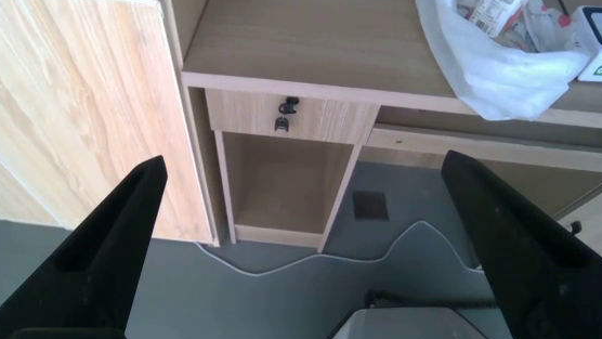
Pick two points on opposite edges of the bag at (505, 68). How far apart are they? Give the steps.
Real size ~ 20.9 cm
Opposite edges: (419, 14), (557, 100)
Apparent size = sqrt((557 - 419)**2 + (100 - 14)**2) = 163 px
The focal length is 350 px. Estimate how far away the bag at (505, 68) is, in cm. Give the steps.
Depth = focal length * real size / apparent size = 350 * 20.9 / 163 = 44.9 cm
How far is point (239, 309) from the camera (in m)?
0.860
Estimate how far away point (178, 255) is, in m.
0.930
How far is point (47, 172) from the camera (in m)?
0.680
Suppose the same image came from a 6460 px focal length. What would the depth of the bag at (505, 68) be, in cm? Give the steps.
Depth = focal length * real size / apparent size = 6460 * 20.9 / 163 = 828.3 cm
